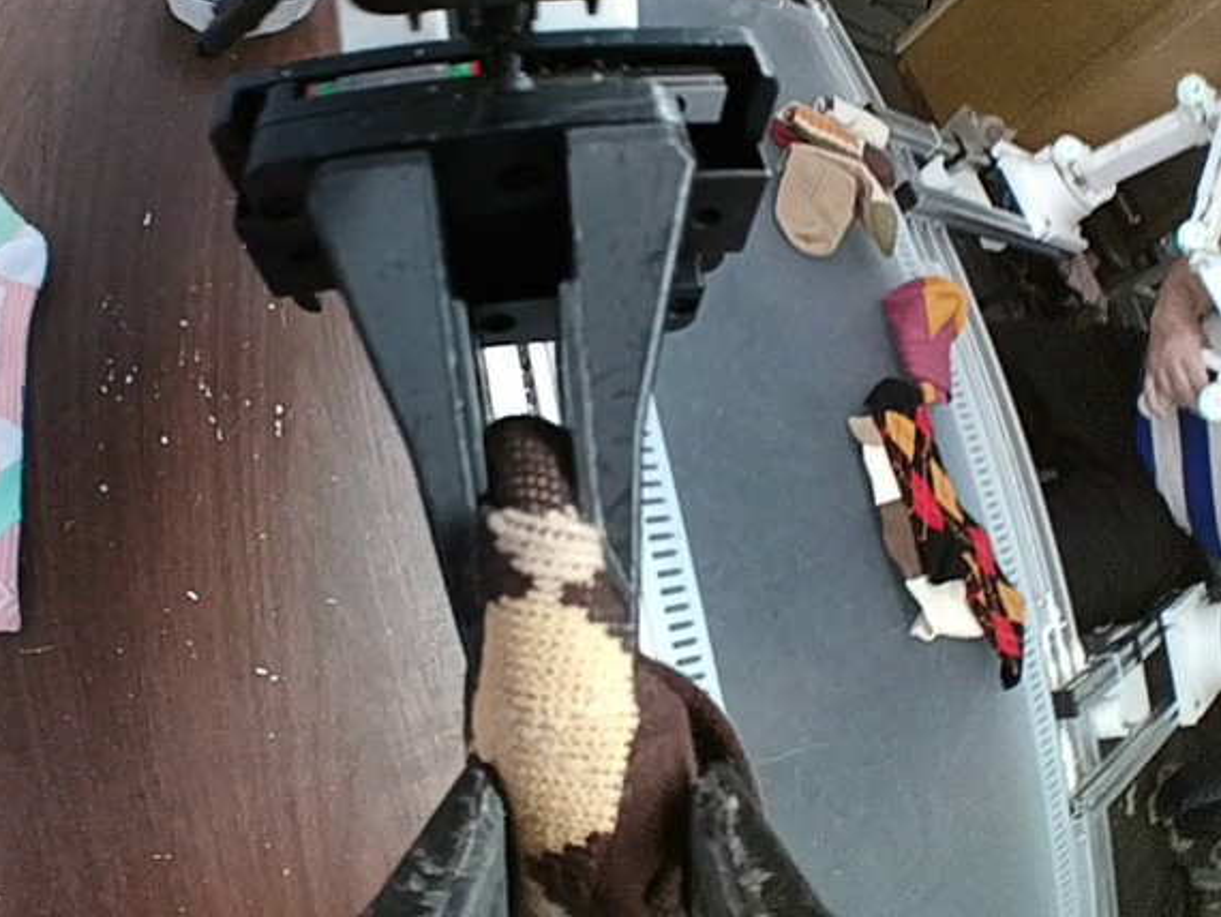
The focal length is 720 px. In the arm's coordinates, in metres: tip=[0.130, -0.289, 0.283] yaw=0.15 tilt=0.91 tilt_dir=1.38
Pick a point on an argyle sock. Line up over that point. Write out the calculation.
Argyle sock: pixel (551, 725)
Spot straight below the gripper: (599, 798)
Gap right in the picture: about -0.012 m
Gap up in the picture: about 0.011 m
Picture right, in the arm's axes = (cos(yaw), sin(yaw)) = (cos(0.15), sin(0.15)) = (0.989, 0.149)
Picture up, in the arm's axes = (-sin(yaw), cos(yaw)) = (-0.149, 0.989)
Move = gap right * picture right + gap up * picture up = -0.012 * (0.989, 0.149) + 0.011 * (-0.149, 0.989) = (-0.014, 0.009) m
Target = tip + move = (0.130, -0.289) + (-0.014, 0.009) = (0.116, -0.280) m
Distance to move = sqrt((-0.014)^2 + 0.009^2) = 0.017 m
Lined up to begin with (within 0.02 m)? 0.017 < 0.02, so yes
